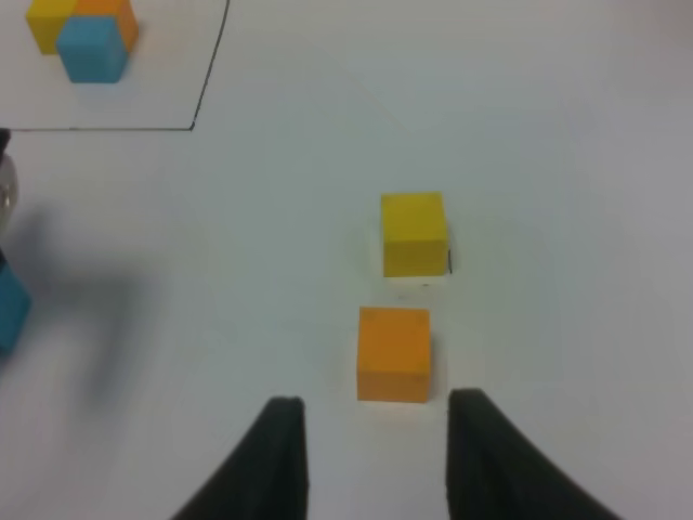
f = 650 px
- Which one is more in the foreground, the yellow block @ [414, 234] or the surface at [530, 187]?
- the yellow block @ [414, 234]
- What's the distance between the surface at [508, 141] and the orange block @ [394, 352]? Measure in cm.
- 23.3 centimeters
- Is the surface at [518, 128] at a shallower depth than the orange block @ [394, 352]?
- no
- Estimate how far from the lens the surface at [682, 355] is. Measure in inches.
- 15.6 inches
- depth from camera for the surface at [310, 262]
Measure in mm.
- 443 millimeters
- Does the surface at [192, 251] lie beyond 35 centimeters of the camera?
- yes
